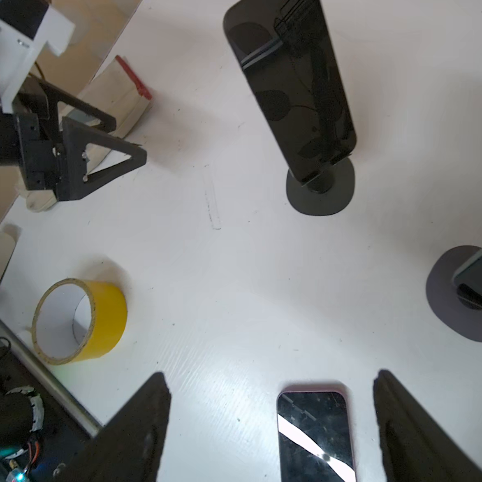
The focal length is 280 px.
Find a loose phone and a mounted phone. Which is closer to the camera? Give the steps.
Loose phone: at (316, 438), depth ~ 26.7 cm
Mounted phone: at (293, 84), depth ~ 22.0 cm
Compare the depths: 22.0 < 26.7
Closer to the camera: mounted phone
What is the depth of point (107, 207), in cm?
39.1
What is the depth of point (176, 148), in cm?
38.8
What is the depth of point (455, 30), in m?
0.34
